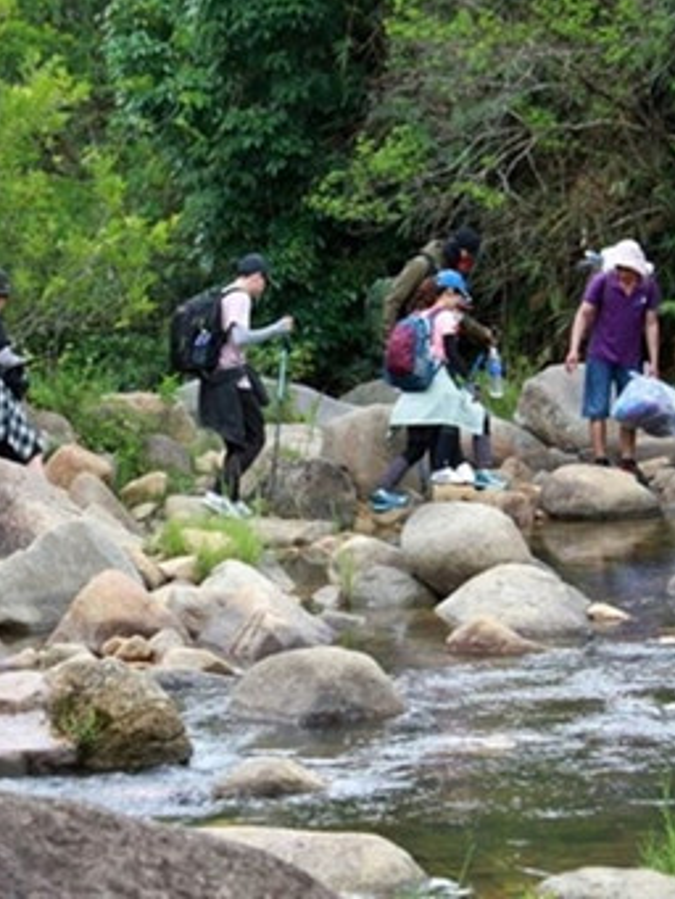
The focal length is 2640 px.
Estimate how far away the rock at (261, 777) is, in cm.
907.8
